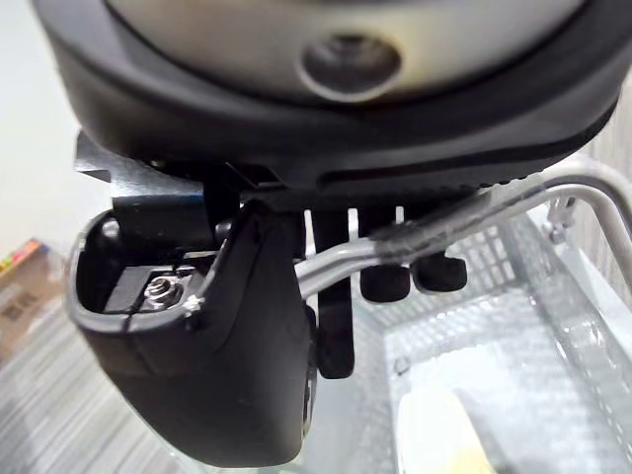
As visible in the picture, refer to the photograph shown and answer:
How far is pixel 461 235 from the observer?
0.100 meters

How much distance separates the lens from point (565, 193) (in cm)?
9.9

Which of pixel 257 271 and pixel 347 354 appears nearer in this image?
pixel 257 271

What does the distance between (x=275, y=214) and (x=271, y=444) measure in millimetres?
53

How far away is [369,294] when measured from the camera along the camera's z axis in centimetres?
12.2

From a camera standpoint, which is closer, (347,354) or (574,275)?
(347,354)

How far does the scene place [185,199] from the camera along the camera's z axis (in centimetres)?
5.7

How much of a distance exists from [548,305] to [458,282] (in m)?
0.245

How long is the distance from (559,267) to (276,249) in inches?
9.77

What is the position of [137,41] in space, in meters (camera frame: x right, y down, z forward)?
(-0.027, -0.029, 0.043)

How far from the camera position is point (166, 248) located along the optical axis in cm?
6.1

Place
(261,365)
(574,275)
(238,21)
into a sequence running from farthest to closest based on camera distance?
(574,275)
(261,365)
(238,21)

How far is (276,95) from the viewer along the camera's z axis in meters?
0.049

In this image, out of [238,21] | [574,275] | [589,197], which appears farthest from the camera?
[574,275]

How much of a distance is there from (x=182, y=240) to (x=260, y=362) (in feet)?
0.098

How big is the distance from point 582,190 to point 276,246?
0.340ft

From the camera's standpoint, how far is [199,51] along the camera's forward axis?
0.044 meters

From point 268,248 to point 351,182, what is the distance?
2.3cm

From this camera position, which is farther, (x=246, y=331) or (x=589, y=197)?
(x=589, y=197)

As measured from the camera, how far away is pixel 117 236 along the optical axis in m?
0.060

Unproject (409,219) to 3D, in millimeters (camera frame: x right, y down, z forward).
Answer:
(30, -7, 104)

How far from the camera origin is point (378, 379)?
353 millimetres

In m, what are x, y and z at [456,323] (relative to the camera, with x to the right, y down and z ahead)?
(0.168, 0.103, 0.372)
